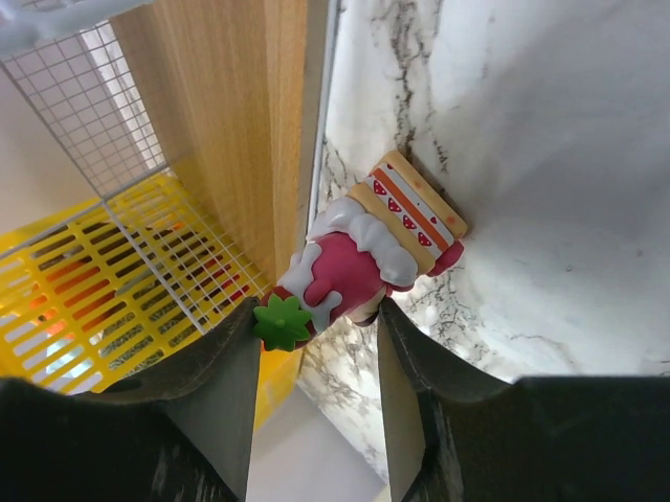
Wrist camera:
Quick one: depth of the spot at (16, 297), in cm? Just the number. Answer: 36.6
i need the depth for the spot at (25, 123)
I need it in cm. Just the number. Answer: 43.9
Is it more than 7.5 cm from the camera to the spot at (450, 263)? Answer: Yes
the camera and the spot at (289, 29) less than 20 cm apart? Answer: Yes
